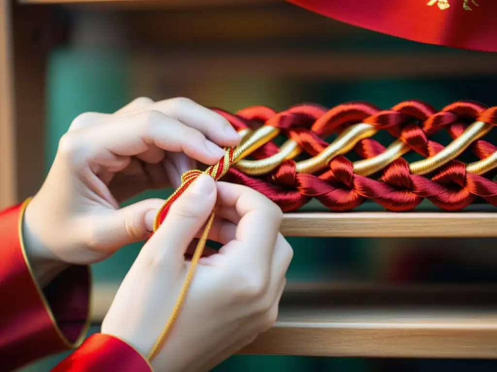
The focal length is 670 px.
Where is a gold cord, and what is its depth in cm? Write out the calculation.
Position in the image: (183, 290)
Opposite edges: (151, 358), (214, 214)
Size in pixels = √((214 - 151)² + (358 - 214)²) = 157 px
True size ≈ 9.2 cm
Depth = focal length · true size / size in pixels = 670 · 9.2 / 157 = 39.3 cm
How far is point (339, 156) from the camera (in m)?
0.47
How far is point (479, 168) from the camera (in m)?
0.46
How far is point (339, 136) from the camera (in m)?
0.48
